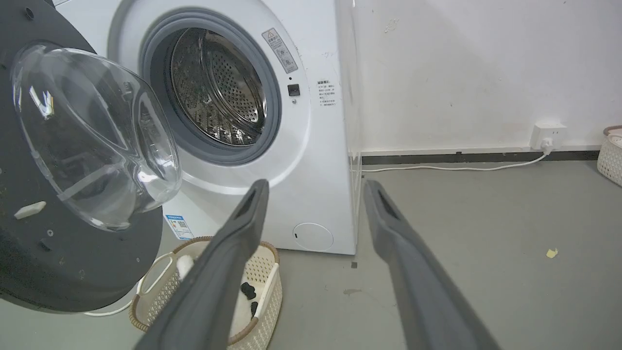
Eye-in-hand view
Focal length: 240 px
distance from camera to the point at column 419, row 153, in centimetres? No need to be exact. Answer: 102 centimetres
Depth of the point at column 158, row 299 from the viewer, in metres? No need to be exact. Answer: 0.55 metres
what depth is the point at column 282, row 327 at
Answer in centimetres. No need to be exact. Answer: 56 centimetres
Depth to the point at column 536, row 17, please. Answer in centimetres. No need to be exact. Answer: 70 centimetres
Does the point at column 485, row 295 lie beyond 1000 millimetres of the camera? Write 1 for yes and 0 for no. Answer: 0
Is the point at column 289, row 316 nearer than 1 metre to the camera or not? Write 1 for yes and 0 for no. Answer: 1
